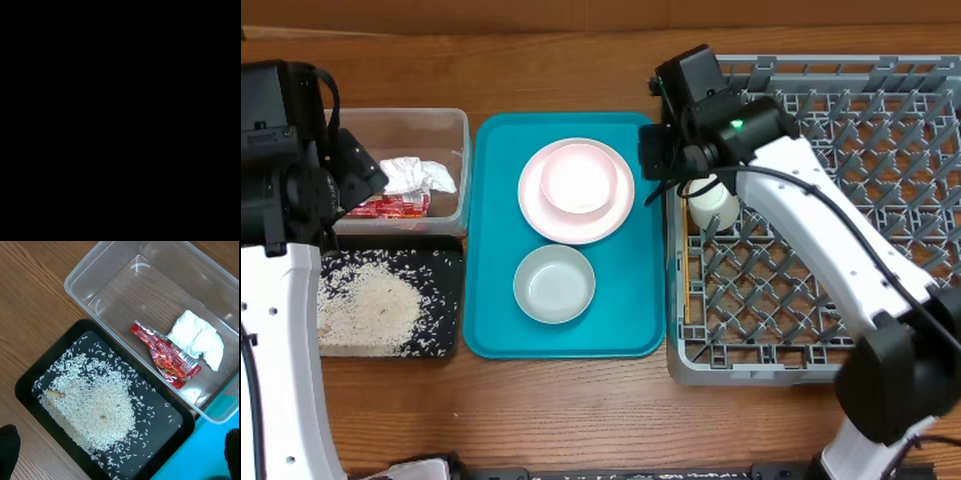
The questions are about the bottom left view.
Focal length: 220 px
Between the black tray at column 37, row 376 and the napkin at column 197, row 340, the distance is 30.0 cm.
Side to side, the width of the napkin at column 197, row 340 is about 6.5 cm.
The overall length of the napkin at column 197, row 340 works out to 10.0 cm.
